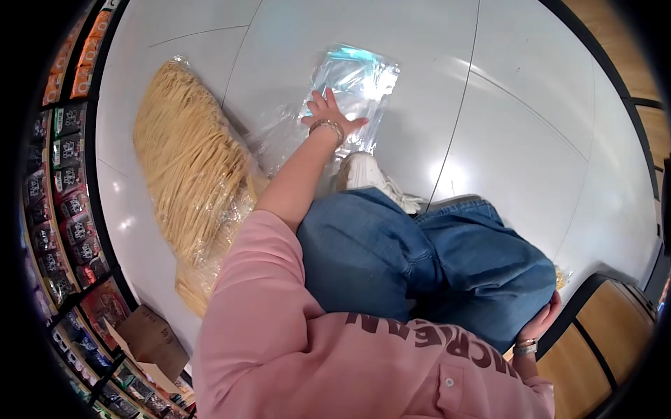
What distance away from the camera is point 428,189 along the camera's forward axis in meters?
0.482

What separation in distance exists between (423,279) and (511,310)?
196mm

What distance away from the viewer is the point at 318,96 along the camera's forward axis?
436 mm

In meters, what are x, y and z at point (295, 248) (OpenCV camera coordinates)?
(-0.048, 0.046, 0.253)

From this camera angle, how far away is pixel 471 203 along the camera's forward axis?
0.438 meters

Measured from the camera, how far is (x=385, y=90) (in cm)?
42.6

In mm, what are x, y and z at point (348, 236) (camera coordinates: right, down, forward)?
(18, 36, 287)

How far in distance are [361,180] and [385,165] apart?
0.110m

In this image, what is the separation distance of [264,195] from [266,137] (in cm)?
24.0

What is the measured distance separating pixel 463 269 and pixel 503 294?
0.103m

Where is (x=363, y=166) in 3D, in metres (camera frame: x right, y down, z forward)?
(0.052, -0.083, 0.404)

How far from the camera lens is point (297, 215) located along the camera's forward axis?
29.0cm

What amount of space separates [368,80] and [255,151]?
0.306 m

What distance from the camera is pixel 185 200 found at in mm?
403

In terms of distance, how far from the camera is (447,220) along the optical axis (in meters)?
0.436

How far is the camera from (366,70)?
411 mm

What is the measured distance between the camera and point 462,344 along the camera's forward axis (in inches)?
7.86

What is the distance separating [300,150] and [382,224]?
177 mm
